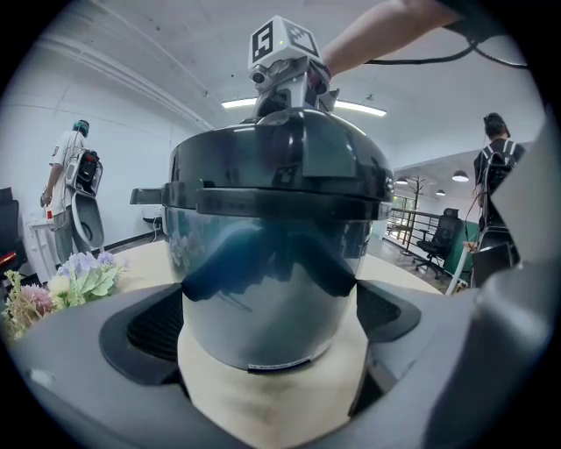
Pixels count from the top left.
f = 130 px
Which is farther out, point (168, 135) or point (165, 260)?

Point (168, 135).

Camera distance of point (247, 112)? In feet, please.

Approximately 11.0 feet.

At what distance from the camera does point (217, 110) appear? In feet, please.

Approximately 10.6 feet.

